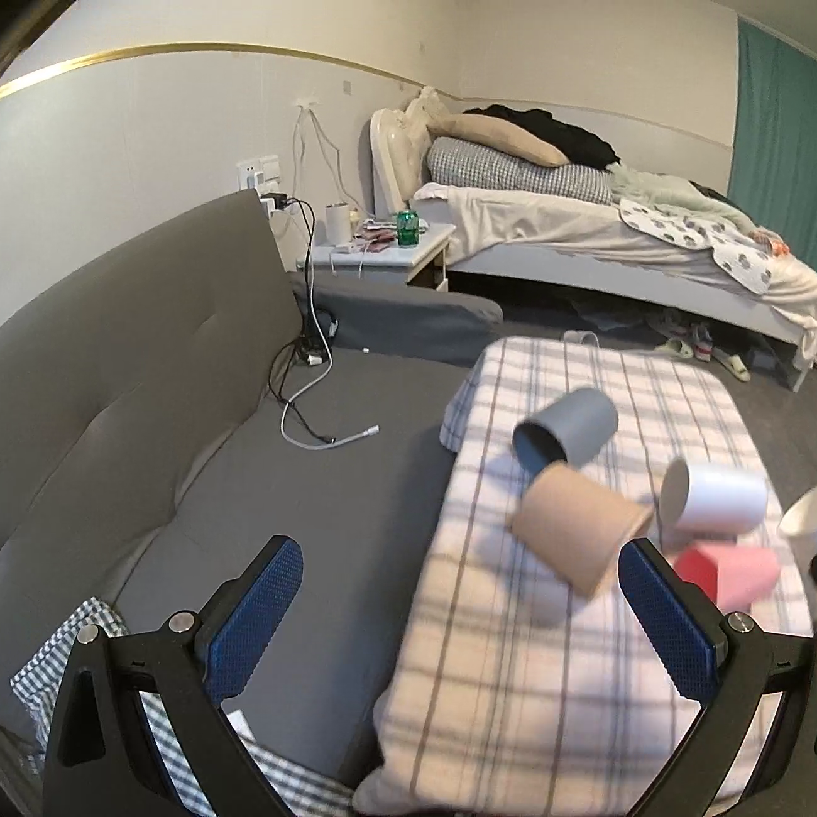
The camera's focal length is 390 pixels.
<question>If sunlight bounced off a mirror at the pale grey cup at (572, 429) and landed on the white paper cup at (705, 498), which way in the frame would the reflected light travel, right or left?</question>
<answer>right</answer>
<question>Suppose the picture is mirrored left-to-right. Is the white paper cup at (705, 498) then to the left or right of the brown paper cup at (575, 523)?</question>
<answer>left</answer>
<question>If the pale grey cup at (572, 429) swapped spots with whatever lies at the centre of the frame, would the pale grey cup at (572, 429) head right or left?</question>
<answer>left</answer>
